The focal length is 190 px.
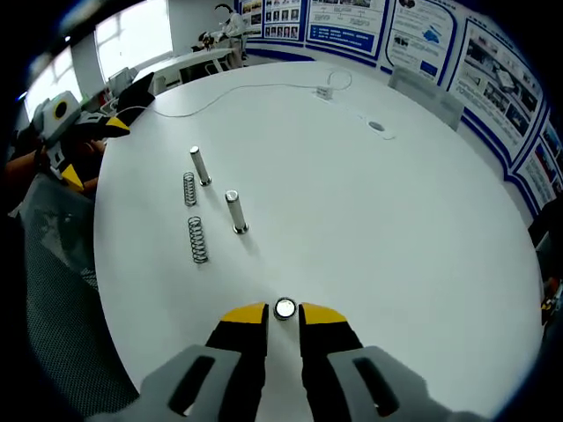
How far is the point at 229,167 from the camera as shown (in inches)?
10.15

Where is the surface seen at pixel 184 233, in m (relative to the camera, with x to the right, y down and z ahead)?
(-0.113, 0.026, 0.196)

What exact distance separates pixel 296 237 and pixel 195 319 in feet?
0.45

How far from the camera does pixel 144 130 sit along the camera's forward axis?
1.133 ft

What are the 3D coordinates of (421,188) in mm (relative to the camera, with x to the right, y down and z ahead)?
(242, -40, 255)

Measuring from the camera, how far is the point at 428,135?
392 millimetres

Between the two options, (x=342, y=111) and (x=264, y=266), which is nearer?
(x=264, y=266)

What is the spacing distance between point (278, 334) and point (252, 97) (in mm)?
496

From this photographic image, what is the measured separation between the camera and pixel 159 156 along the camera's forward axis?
279mm

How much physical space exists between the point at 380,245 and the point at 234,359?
199mm

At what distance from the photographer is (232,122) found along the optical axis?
33.5 centimetres

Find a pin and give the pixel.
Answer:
(285,309)

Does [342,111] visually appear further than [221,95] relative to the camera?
No

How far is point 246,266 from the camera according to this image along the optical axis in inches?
7.05

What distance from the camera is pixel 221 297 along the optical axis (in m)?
0.16

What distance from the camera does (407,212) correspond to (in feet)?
0.74

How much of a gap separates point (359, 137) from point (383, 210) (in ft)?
0.56
